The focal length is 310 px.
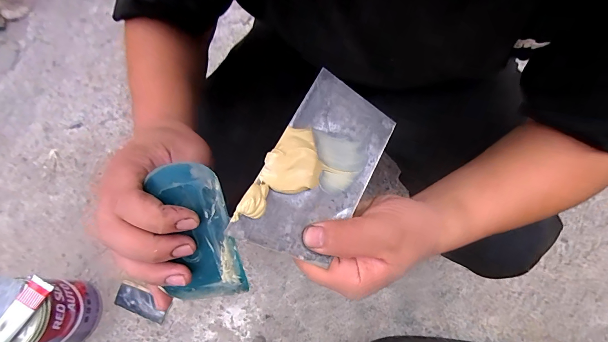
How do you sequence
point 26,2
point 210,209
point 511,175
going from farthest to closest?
1. point 26,2
2. point 511,175
3. point 210,209

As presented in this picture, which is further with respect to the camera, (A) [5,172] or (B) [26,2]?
(B) [26,2]

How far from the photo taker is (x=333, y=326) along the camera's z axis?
73.9cm

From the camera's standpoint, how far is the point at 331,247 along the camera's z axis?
0.672ft

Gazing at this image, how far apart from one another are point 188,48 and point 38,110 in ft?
3.029

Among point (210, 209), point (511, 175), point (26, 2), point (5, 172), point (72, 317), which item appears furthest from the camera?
point (26, 2)

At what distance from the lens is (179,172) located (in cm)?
20.6

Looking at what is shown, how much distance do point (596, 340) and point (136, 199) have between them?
99.1 cm

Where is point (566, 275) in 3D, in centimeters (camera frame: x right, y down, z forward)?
(64.1, 25.6, 74.2)

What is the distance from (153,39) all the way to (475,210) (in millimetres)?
367

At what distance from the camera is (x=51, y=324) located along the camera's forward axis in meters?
0.657

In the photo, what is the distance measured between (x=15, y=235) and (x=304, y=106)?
3.346 feet

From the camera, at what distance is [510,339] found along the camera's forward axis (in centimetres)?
69.9

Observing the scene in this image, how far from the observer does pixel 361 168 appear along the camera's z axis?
0.242 m

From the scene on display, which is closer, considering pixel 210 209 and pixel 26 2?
pixel 210 209

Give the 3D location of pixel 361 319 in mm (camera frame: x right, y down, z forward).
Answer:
(140, 355, 739)

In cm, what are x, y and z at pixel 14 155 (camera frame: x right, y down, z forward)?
(-85.0, -4.5, 95.4)

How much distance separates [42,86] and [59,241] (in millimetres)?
510

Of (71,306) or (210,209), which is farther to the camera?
(71,306)

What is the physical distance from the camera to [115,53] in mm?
1078

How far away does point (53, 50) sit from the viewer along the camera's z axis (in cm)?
105.9

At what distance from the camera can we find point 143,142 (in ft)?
0.801

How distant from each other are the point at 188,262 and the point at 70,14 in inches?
51.55
